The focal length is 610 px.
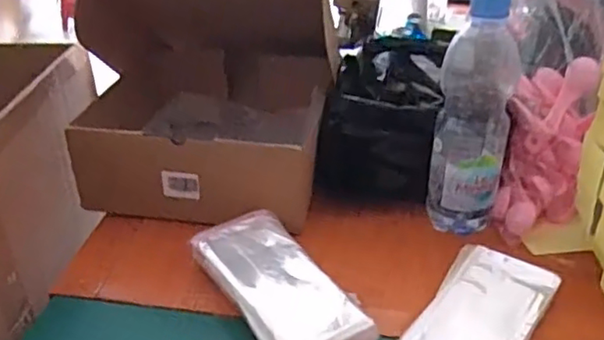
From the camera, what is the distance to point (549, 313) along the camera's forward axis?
0.543 m

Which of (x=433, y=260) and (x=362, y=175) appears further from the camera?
(x=362, y=175)

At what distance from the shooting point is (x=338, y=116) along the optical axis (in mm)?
686

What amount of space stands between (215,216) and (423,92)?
0.266 metres

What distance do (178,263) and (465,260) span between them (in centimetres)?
27.7

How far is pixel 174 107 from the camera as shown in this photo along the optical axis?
81.0 centimetres

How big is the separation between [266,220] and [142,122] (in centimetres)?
28.3

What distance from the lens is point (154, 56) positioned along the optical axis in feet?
2.522

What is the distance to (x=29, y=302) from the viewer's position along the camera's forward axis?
0.583 m

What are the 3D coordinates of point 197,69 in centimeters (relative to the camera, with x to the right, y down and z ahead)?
(-13.8, -13.2, 80.7)

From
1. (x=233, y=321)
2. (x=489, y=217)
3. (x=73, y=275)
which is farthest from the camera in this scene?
(x=489, y=217)

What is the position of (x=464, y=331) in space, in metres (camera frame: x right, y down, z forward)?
(0.131, 0.131, 0.502)

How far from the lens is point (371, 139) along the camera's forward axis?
690 mm

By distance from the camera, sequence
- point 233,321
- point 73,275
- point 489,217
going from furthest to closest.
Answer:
point 489,217, point 73,275, point 233,321

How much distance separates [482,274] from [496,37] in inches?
8.09

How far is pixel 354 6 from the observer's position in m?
0.866

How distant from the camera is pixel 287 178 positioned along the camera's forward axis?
0.626m

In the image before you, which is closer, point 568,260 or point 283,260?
point 283,260

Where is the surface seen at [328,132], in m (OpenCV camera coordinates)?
(0.028, -0.040, 0.688)

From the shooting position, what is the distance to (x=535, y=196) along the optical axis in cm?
64.6

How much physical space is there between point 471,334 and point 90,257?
37.4 cm

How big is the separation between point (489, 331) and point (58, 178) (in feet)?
1.514
